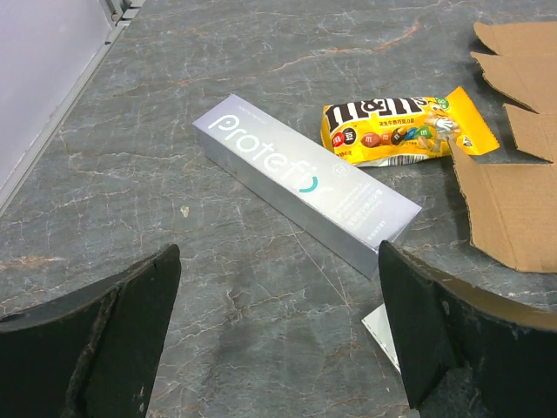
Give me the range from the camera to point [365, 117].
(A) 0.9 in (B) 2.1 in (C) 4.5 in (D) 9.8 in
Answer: D
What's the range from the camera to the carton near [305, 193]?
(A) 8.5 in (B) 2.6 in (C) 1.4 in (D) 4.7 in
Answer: A
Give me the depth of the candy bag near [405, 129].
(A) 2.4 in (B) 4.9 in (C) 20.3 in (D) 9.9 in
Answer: D
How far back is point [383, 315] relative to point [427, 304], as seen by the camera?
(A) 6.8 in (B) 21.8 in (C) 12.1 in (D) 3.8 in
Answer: D
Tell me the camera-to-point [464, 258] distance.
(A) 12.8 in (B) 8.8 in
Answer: B
